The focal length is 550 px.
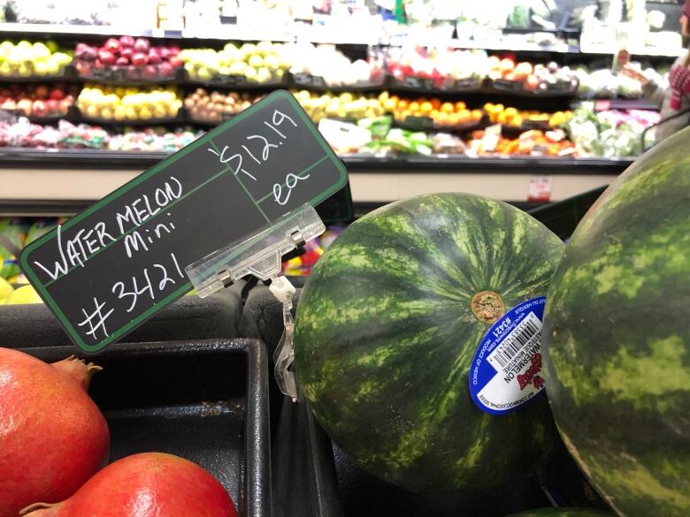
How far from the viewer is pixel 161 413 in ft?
2.46

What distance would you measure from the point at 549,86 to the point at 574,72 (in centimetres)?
28

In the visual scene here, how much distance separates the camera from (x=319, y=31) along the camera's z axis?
307 cm

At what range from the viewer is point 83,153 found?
2658mm

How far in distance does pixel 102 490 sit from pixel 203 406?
312 mm

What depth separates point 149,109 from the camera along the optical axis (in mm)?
3080

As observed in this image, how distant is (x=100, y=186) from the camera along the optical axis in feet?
8.77

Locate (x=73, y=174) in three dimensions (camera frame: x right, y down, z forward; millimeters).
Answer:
(-1315, -408, 2656)

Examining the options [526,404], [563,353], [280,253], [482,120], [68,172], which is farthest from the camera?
[482,120]

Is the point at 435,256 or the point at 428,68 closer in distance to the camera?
the point at 435,256

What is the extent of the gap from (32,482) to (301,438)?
0.35 metres

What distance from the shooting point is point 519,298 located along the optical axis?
0.55 meters

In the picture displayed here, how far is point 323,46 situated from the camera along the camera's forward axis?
10.3 ft

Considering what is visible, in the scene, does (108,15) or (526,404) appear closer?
(526,404)

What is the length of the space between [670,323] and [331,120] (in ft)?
9.31

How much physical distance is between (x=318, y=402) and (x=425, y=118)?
9.26ft

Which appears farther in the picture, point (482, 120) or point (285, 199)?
point (482, 120)

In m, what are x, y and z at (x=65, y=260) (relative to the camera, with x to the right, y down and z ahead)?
(-0.35, 0.00, 0.69)

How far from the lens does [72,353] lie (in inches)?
27.9

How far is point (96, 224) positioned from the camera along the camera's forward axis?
0.69m

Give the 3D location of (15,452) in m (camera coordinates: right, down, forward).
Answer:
(-0.29, 0.17, 0.48)

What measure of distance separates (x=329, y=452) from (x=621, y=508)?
31cm

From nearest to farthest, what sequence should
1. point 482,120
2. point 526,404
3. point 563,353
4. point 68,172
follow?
point 563,353, point 526,404, point 68,172, point 482,120
